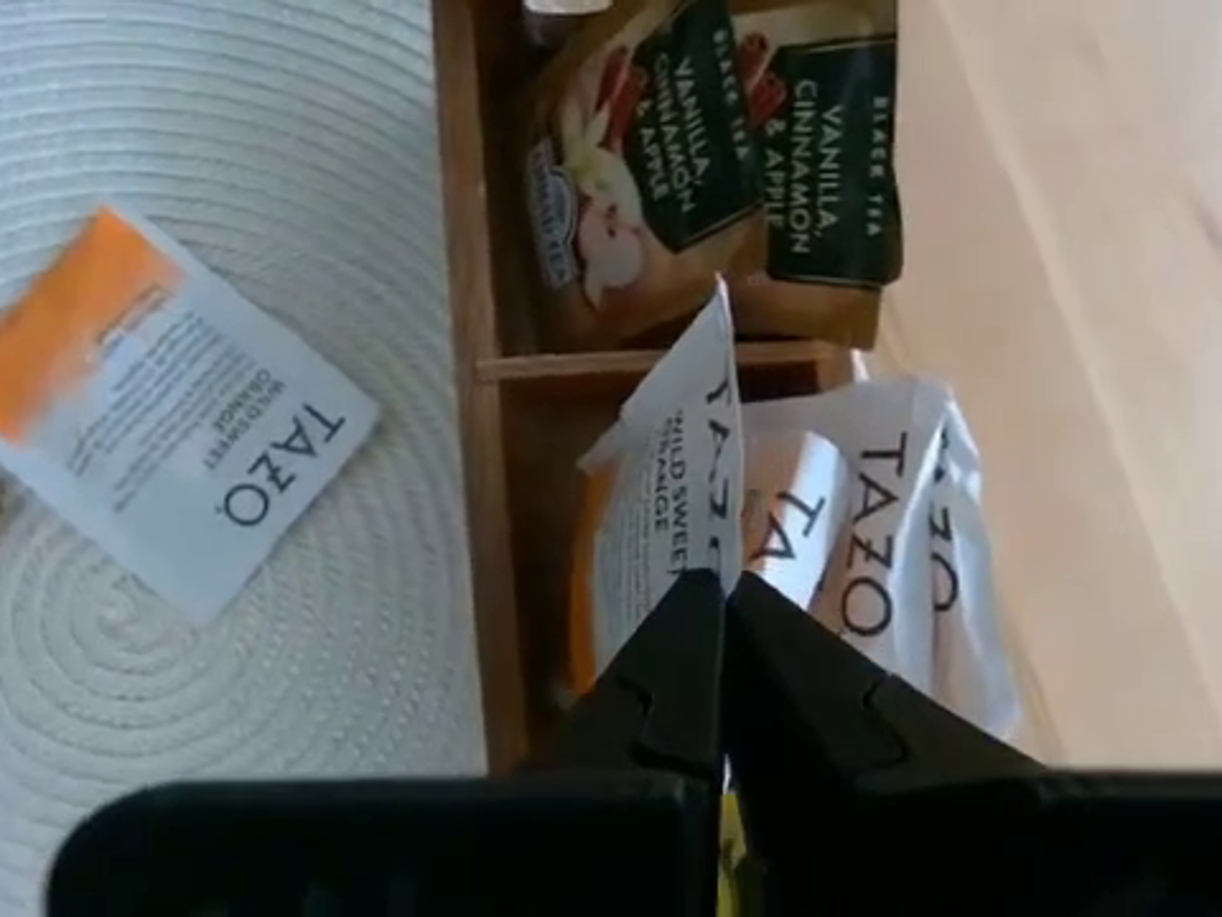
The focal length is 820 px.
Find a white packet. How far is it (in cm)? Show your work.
Position in the image: (136, 390)
Edge pixels: (24, 298), (293, 520)
Apparent size = sqrt((293 - 24)^2 + (520 - 298)^2) = 349 px
Real size: about 8.0 cm
Depth = focal length * real size / apparent size = 820 * 8.0 / 349 = 18.8 cm
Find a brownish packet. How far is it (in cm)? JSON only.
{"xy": [640, 151], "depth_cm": 15.7}
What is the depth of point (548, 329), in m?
0.176
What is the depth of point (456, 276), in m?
0.158
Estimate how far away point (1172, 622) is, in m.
0.228
